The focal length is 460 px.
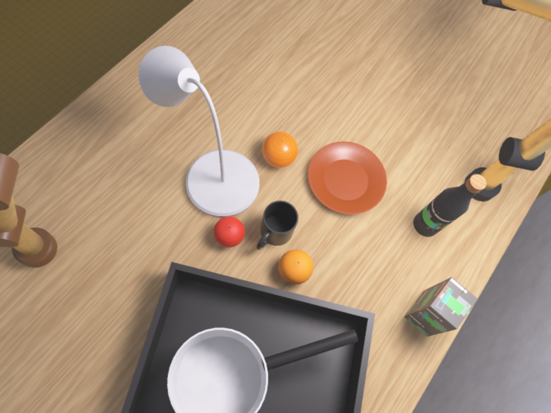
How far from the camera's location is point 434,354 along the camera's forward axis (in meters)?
0.924

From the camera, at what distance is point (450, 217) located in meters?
0.899

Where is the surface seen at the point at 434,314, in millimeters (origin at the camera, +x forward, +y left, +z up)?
(834, -290, -197)

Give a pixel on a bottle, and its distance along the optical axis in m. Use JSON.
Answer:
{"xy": [448, 206], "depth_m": 0.882}

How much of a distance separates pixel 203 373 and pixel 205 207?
0.333m

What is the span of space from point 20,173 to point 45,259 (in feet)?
0.713

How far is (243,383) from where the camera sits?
863 mm

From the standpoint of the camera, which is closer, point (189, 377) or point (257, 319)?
point (189, 377)

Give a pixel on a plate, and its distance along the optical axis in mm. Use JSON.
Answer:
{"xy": [347, 177], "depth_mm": 1047}

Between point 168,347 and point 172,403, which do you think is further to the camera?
point 168,347

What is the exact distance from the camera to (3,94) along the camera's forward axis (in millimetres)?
1899

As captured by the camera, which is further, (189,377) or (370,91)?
(370,91)

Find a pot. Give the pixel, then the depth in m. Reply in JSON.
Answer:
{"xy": [231, 370], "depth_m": 0.869}

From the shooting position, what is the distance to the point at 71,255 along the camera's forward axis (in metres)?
0.925

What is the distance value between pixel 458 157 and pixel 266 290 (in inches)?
23.08

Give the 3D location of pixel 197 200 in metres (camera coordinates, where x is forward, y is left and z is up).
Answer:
(0.976, 0.168, 0.013)

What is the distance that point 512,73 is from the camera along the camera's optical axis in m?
1.214

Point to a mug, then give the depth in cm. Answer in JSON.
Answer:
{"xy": [277, 221], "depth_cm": 99.1}

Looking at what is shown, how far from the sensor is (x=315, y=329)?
3.005 feet

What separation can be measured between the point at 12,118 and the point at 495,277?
1990mm

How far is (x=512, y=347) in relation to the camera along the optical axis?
3.989 feet
